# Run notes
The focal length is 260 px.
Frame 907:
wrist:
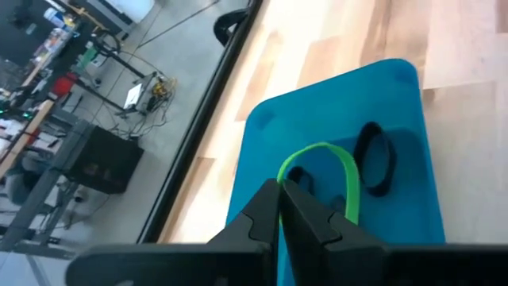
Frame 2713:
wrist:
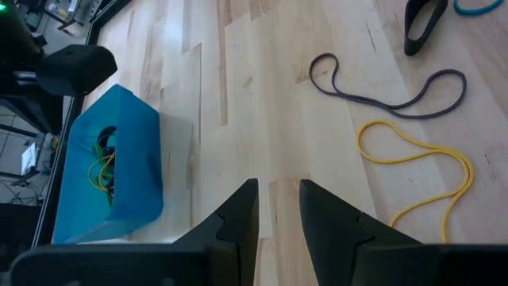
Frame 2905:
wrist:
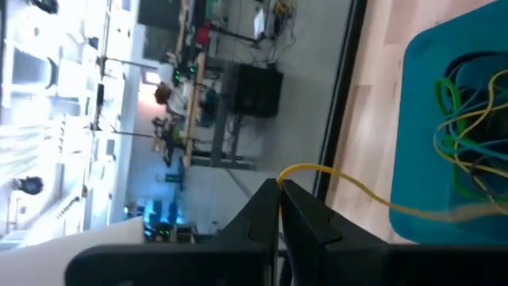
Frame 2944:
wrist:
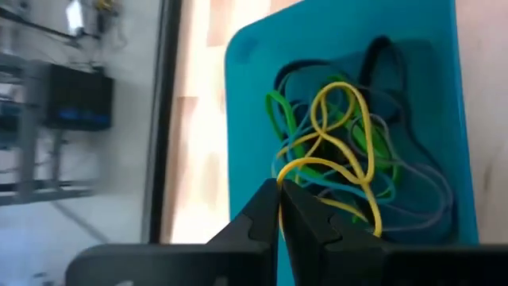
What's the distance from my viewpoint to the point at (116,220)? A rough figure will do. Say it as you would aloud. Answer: Two hundred twenty-five centimetres.
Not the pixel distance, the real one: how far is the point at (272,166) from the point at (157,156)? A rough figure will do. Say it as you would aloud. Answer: Nineteen centimetres.
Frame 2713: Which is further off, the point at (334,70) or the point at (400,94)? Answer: The point at (334,70).
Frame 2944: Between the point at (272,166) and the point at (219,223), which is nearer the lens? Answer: The point at (272,166).
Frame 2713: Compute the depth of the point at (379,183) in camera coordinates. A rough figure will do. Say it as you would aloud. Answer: Nineteen centimetres.
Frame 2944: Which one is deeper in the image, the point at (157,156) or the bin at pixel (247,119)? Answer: The point at (157,156).
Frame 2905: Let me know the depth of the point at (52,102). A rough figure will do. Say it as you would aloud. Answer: Three hundred eighty-nine centimetres.
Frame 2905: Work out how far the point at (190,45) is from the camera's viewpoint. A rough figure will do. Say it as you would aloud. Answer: Three hundred nine centimetres.
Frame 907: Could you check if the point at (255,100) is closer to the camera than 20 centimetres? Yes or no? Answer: No.
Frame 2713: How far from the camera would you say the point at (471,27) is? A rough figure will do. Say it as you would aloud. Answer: Nineteen centimetres.
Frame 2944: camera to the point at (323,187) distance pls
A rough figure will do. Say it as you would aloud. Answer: Seventeen centimetres.
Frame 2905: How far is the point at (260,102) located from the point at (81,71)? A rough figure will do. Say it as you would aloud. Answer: Three hundred five centimetres.
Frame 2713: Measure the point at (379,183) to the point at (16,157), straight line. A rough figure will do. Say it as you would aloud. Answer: Four hundred twelve centimetres.
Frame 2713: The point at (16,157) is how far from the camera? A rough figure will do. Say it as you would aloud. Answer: Three hundred five centimetres.
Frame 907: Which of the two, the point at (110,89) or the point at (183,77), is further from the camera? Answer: The point at (110,89).
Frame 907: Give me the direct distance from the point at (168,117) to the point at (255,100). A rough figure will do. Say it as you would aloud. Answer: Two hundred forty-one centimetres.
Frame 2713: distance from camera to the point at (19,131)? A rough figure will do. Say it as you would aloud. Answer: Three hundred seven centimetres.
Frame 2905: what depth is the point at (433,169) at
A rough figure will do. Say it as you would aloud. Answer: Twenty-four centimetres.
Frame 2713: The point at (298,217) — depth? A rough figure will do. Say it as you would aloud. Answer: Twenty-two centimetres.
